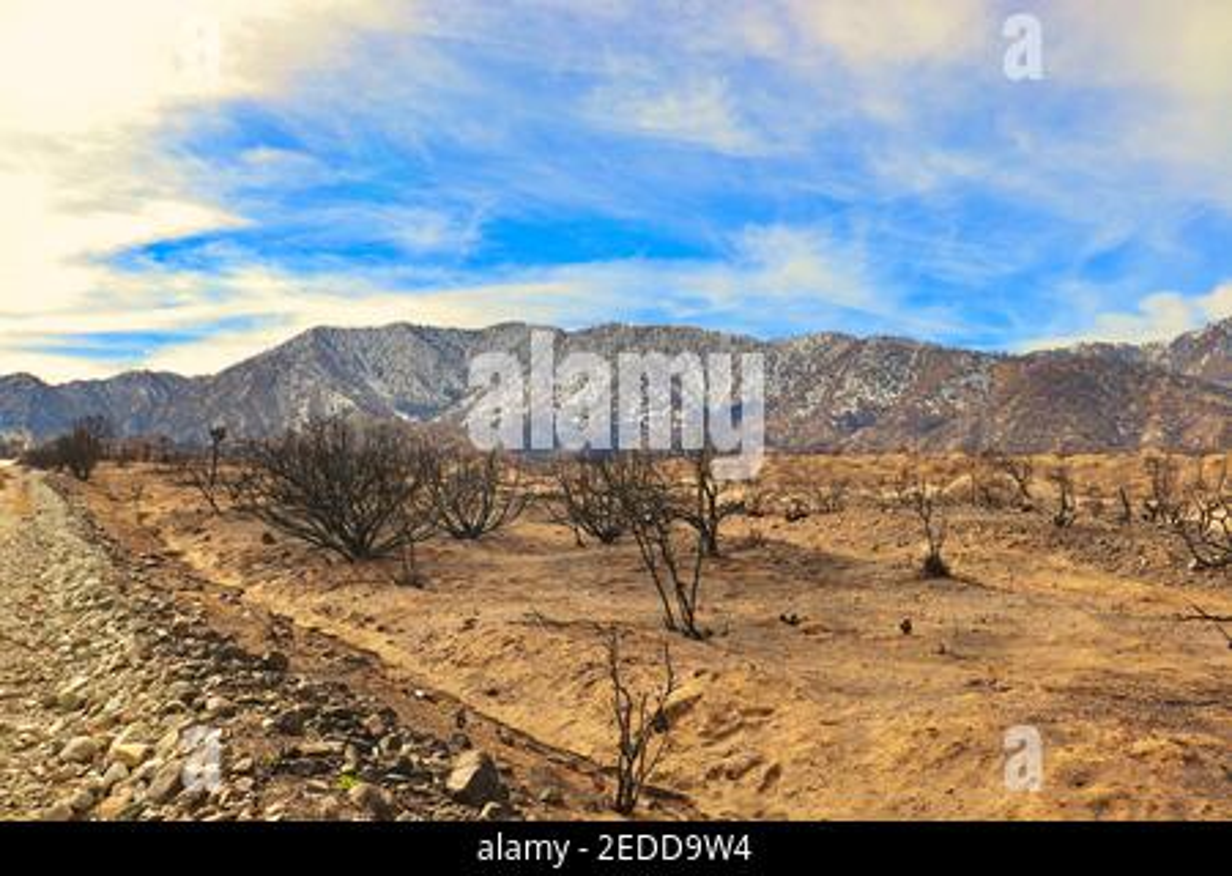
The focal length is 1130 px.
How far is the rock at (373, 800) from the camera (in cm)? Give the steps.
Opposite edges: (348, 800), (391, 800)
Actual size ≈ 24.6 cm
Apparent size = 391 - 348 = 43 px
Distance from the camera = focal length × actual size / apparent size = 1130 × 24.6 / 43 = 646.5 cm
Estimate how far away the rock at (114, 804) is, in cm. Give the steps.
Opposite edges: (95, 816), (134, 798)
Actual size ≈ 25.6 cm
Apparent size = √((134 - 95)² + (816 - 798)²) = 43 px
Distance from the camera = focal length × actual size / apparent size = 1130 × 25.6 / 43 = 672.7 cm
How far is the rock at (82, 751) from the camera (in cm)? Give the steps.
Opposite edges: (60, 751), (99, 751)
Actual size ≈ 27.1 cm
Apparent size = 99 - 60 = 39 px
Distance from the camera = focal length × actual size / apparent size = 1130 × 27.1 / 39 = 785.2 cm
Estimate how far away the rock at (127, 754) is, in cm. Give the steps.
Opposite edges: (108, 751), (148, 756)
Actual size ≈ 27.2 cm
Apparent size = √((148 - 108)² + (756 - 751)²) = 40 px
Distance from the camera = focal length × actual size / apparent size = 1130 × 27.2 / 40 = 768.4 cm
